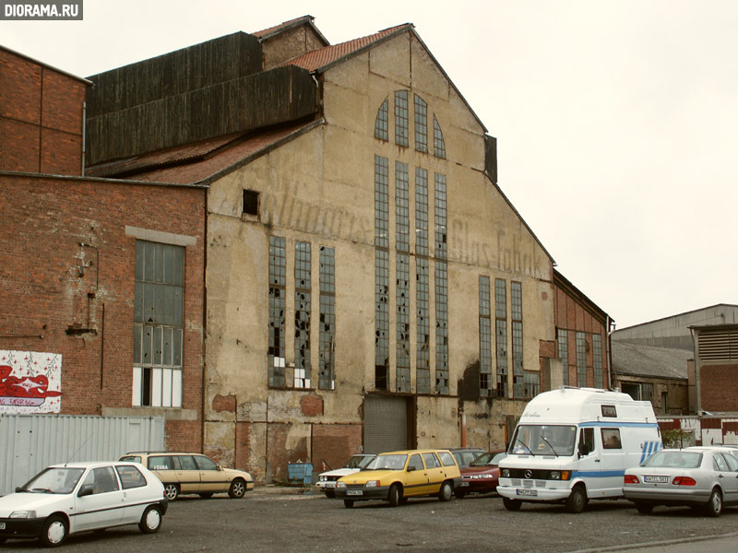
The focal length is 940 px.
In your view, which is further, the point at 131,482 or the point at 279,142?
the point at 279,142

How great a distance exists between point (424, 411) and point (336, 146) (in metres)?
11.4

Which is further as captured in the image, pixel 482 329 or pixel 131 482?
pixel 482 329

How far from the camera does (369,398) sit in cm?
3716

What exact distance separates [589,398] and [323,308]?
578 inches

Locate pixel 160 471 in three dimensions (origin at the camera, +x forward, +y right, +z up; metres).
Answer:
(24.91, -5.51, -5.17)

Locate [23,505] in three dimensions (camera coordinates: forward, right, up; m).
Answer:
(15.63, -5.75, -3.81)

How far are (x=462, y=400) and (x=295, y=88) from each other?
14892 millimetres

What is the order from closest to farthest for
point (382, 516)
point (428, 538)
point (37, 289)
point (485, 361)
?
1. point (428, 538)
2. point (382, 516)
3. point (37, 289)
4. point (485, 361)

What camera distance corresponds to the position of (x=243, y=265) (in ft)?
108

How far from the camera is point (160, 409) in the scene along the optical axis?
29.8 m

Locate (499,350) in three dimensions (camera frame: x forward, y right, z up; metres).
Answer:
(42.28, 5.87, -3.34)

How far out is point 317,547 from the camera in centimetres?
1537

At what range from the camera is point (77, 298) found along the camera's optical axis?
28.3 m

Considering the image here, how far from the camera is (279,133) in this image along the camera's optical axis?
1459 inches

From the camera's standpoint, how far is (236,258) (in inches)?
1286

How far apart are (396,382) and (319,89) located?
1205cm

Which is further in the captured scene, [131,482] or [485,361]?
[485,361]

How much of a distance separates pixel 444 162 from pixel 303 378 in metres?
12.7

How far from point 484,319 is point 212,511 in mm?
21829

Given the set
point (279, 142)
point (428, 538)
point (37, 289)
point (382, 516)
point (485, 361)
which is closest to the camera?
point (428, 538)

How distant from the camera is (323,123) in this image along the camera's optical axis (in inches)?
1446

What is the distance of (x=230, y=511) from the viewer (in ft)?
72.9
